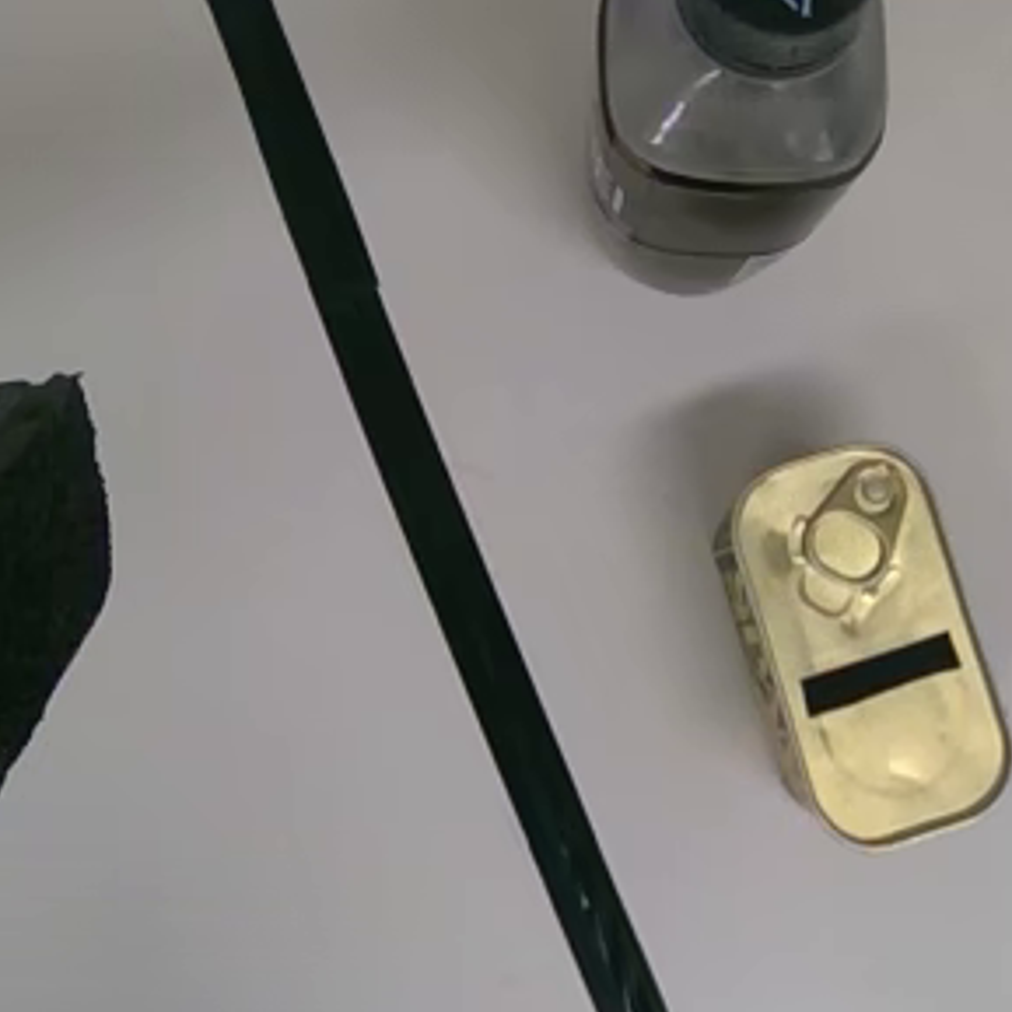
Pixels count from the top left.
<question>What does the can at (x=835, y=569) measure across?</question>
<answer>My estimate is 5.8 centimetres.</answer>
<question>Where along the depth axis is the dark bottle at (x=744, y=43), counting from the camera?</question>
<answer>Roughly 27.2 centimetres.</answer>
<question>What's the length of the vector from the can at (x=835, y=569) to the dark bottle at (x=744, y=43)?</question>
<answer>About 15.5 centimetres.</answer>
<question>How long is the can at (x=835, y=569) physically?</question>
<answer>I'd say 9.9 centimetres.</answer>
